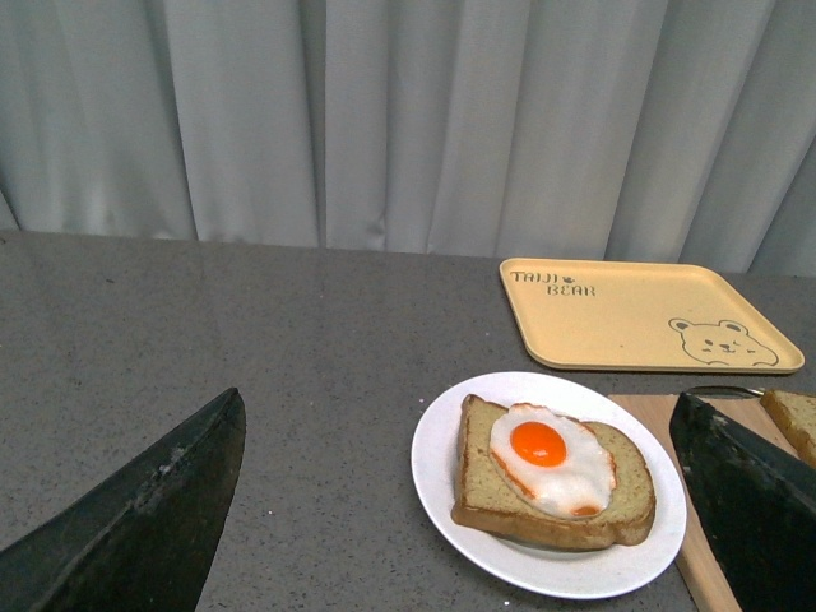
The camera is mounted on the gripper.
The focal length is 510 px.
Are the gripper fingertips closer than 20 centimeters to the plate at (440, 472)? No
